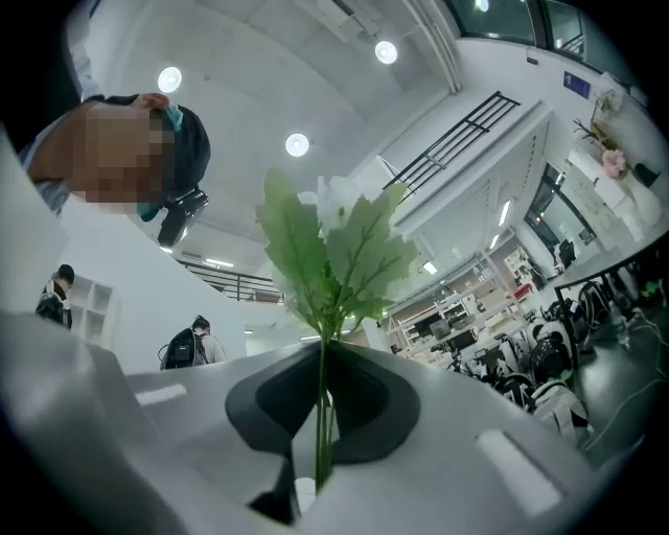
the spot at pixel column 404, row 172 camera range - 273.2 cm
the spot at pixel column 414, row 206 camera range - 226.4 cm
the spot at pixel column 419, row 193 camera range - 222.0 cm
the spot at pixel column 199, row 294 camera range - 170.9 cm
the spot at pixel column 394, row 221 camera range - 247.8 cm
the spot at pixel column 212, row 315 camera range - 170.2 cm
